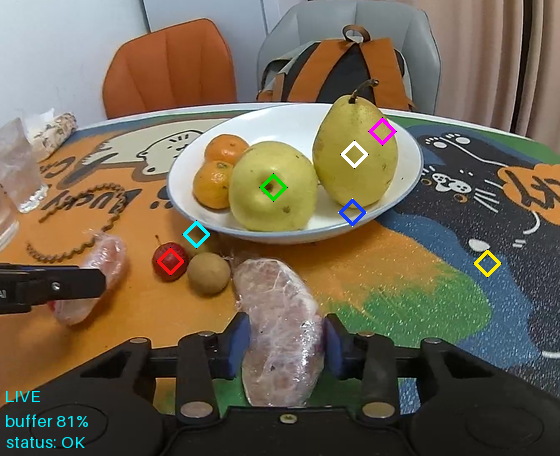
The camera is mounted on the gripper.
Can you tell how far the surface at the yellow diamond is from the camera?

18.2 centimeters

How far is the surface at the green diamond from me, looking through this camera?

17.4 centimeters

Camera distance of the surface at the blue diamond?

22.2 centimeters

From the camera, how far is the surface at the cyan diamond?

20.7 centimeters

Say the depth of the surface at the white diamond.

18.4 centimeters

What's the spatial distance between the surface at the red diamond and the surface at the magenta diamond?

16.3 centimeters

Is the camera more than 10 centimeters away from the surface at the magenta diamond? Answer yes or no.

yes

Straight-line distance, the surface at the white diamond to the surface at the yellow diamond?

12.1 centimeters

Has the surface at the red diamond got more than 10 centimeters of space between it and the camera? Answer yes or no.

yes

